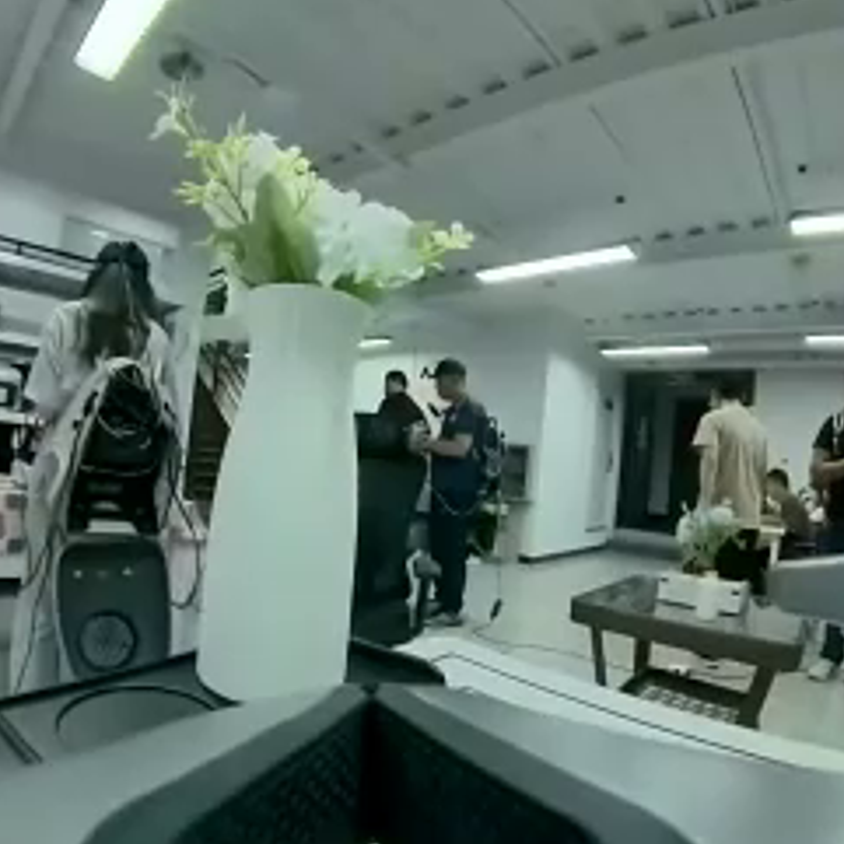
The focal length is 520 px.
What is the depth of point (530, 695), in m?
0.472
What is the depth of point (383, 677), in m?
0.328
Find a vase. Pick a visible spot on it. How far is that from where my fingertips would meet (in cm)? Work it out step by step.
Where the fingertips would meet: at (409, 676), depth ≈ 11.0 cm
Vase: at (281, 492), depth ≈ 27.7 cm
Ahead = object depth - fingertip depth = 27.7 - 11.0 = 16.7 cm
Right of the fingertips ≈ -5.7 cm
Down from the fingertips ≈ -2.3 cm
Distance = √(ahead² + right² + down²) = √(16.7² + (-5.7)² + (-2.3)²) = 17.8 cm
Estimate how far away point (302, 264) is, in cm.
28.0
